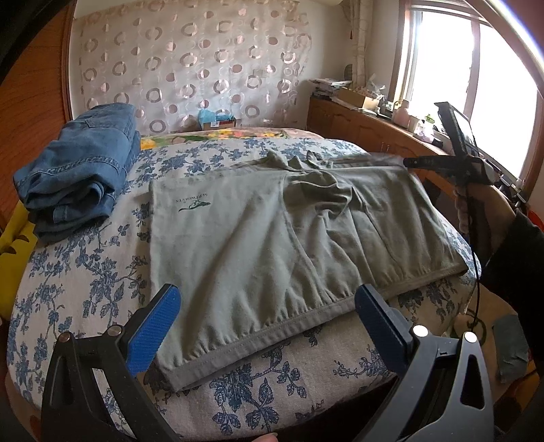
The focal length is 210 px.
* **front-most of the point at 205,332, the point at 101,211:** the point at 205,332
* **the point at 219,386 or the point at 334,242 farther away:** the point at 334,242
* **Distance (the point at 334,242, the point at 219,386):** 6.4 inches
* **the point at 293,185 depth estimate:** 10.5 inches
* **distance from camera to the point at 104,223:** 7.7 inches
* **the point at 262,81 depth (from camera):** 63.1 inches
